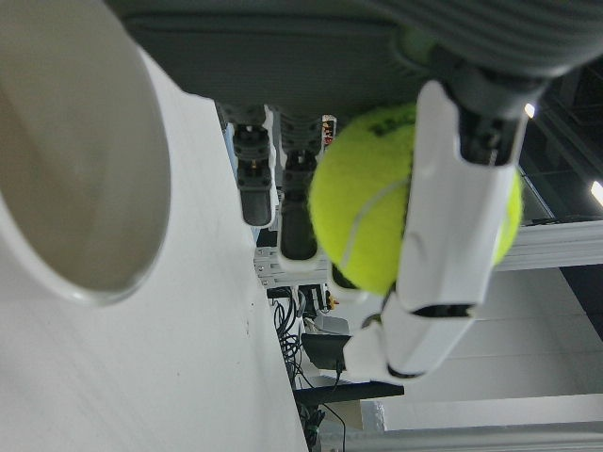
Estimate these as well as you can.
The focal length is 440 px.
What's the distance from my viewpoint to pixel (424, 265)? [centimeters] I'd say 8.1cm.
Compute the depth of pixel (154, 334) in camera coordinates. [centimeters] I'd say 34.1cm.
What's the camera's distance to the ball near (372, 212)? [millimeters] It's 97mm away.
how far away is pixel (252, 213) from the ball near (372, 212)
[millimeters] Estimated: 98mm.
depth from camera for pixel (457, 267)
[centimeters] Roughly 7.9cm from the viewpoint.
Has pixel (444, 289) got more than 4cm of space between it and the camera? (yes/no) Yes.
